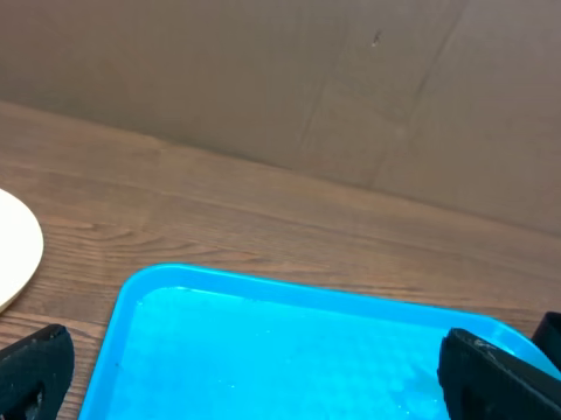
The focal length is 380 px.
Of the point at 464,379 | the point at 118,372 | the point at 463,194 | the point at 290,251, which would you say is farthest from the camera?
the point at 463,194

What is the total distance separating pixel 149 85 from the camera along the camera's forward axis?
1.815ft

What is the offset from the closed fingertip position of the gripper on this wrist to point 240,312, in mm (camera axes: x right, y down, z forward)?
(-28, 54, 229)

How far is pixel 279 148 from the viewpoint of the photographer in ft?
2.055

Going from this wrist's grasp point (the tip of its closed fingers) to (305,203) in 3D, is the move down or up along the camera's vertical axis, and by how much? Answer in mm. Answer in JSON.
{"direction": "up", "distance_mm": 43}

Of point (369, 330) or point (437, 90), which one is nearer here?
point (369, 330)

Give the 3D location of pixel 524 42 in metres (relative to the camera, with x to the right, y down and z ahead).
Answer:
(0.351, -0.242, 0.566)

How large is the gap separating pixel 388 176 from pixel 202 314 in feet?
1.533

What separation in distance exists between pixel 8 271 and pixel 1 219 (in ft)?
0.196

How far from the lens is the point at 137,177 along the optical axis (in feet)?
1.505

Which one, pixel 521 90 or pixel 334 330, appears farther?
pixel 521 90

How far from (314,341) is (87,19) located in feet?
1.653

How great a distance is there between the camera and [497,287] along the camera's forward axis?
50.8 centimetres

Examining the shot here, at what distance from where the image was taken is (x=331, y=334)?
33.7 cm

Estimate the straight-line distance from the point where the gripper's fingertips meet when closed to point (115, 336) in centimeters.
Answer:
19.5

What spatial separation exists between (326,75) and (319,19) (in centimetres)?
7.7

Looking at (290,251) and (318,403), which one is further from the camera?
(290,251)

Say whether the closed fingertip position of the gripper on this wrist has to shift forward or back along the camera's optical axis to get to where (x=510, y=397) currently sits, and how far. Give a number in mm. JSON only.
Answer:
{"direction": "back", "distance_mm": 22}

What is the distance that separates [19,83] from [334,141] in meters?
0.491

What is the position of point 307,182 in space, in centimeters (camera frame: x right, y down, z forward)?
(4.2, -4.3, 60.8)

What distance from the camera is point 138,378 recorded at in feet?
0.800

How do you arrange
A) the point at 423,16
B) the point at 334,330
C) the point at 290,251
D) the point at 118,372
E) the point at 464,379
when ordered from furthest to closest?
the point at 423,16 > the point at 290,251 > the point at 334,330 > the point at 118,372 > the point at 464,379

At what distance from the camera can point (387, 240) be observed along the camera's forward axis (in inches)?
20.55

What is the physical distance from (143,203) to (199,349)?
20.1 centimetres

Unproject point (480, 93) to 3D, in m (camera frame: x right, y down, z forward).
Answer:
(0.309, -0.180, 0.604)

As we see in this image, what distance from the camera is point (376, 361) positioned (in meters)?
0.328

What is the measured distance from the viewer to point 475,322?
1.330 feet
